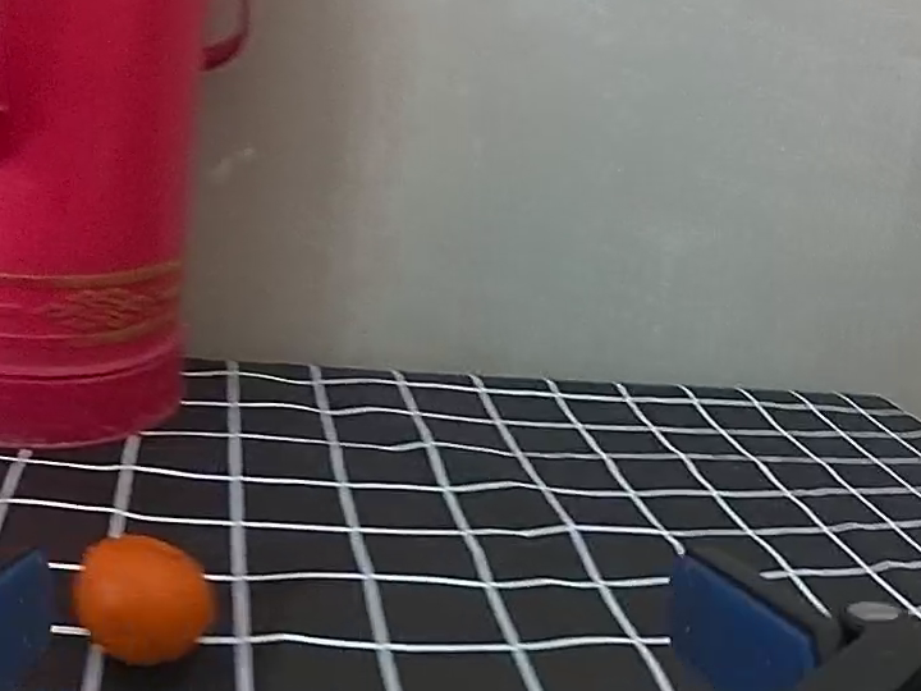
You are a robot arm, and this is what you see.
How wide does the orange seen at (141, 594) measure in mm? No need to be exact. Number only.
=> 40
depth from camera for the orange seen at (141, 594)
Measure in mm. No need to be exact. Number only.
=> 255
